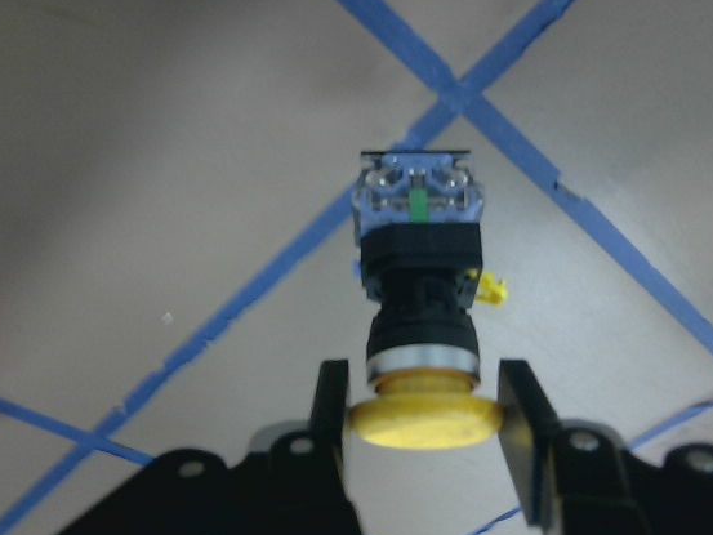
the point at [143, 362] camera range (centimeters)	27.0
camera range to the point at [99, 85] (centimeters)	19.4
farthest of the point at [466, 420] and the point at [240, 518]	point at [466, 420]
point-to-point distance the point at [690, 524]–the point at [466, 420] (centimeters)	5.5
true distance the point at [99, 85] to the point at [689, 429] (centimeters)	34.5
lens-to-point at [689, 429] distance (centimeters)	34.1
